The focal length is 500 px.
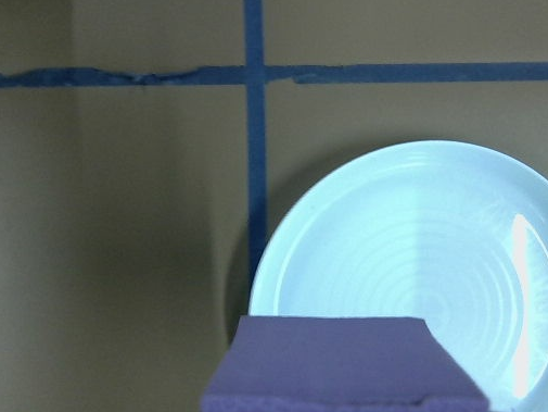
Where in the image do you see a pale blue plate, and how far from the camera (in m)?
[432, 282], 0.264 m

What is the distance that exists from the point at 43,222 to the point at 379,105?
18.6 centimetres

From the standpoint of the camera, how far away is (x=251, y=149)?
10.39 inches

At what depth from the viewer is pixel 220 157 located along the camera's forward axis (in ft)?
0.868

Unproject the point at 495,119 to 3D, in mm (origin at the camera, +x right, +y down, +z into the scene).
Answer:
(118, -46, 263)

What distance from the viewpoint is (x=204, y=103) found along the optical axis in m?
0.263

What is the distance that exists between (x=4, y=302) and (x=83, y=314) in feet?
0.134

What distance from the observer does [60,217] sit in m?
0.267

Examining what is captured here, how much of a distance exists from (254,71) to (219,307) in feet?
0.411

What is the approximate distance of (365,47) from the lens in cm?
26.2

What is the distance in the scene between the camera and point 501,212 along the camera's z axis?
260mm

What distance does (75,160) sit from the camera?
0.265 m

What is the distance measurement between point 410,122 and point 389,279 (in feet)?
0.276

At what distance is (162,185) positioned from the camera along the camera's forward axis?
26.6 cm

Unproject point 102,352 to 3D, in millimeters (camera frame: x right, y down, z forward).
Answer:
(-90, 77, 269)

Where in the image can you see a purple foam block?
(344, 389)
